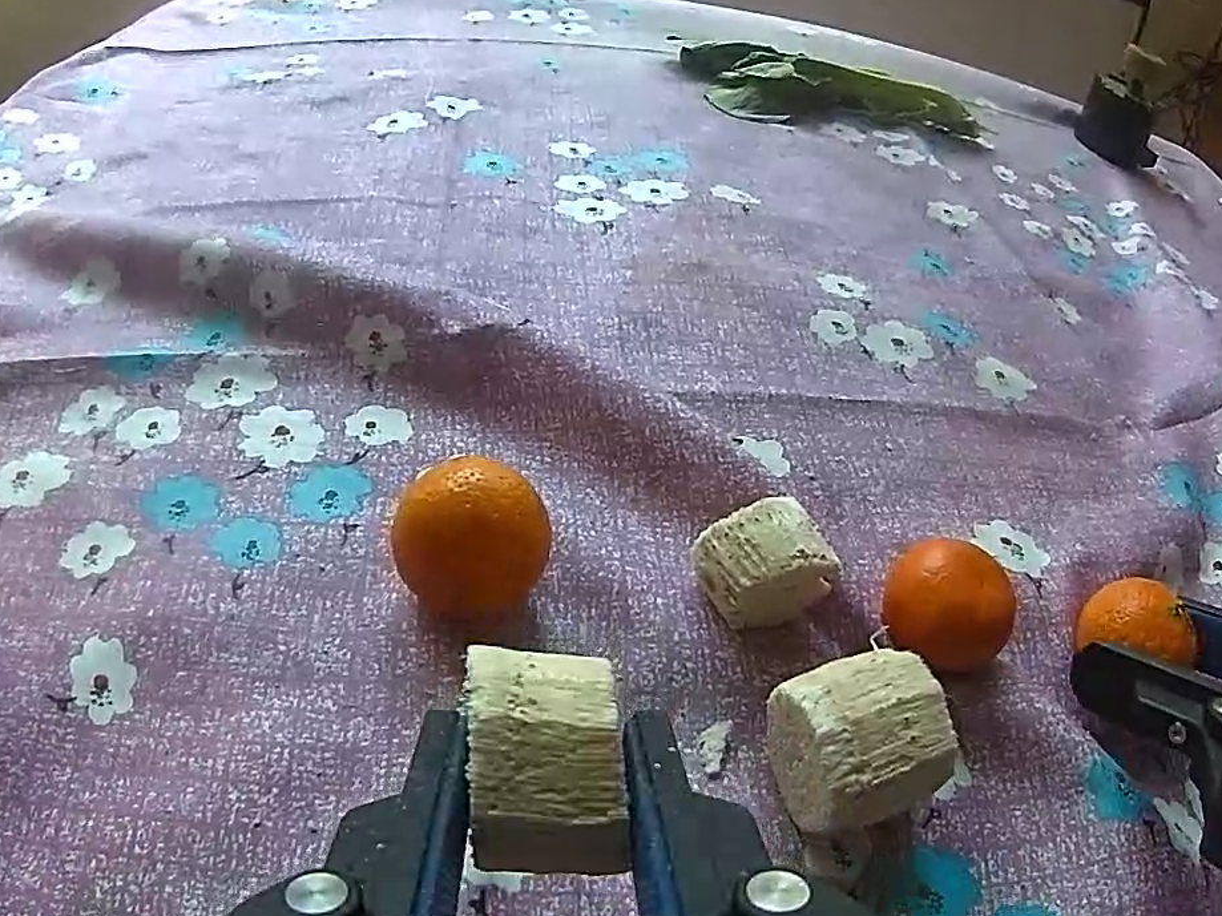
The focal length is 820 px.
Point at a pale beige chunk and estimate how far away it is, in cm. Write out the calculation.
Location: (545, 731)
Edge pixels: (537, 652), (553, 871)
Span in the image = √((553 − 537)² + (871 − 652)²) = 220 px
True span ≈ 3.1 cm
Depth = focal length × true span ÷ span in the image = 820 × 3.1 ÷ 220 = 11.6 cm
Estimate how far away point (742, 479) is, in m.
0.207
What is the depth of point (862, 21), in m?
1.011
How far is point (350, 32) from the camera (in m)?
0.455
